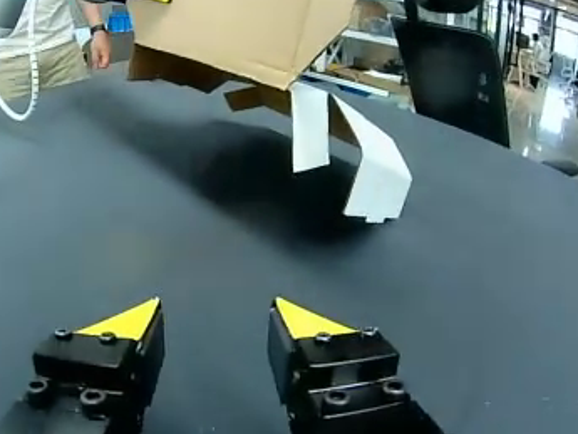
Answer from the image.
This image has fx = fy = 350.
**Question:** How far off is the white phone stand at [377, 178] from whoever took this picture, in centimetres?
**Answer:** 23.9 centimetres

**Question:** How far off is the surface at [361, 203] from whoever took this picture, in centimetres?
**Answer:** 23.2 centimetres

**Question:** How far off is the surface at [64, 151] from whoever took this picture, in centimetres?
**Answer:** 37.4 centimetres

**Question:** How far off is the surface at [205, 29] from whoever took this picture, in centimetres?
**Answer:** 21.2 centimetres

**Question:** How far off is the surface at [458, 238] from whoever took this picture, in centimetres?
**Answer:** 29.5 centimetres

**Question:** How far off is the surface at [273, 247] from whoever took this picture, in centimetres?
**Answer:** 26.9 centimetres

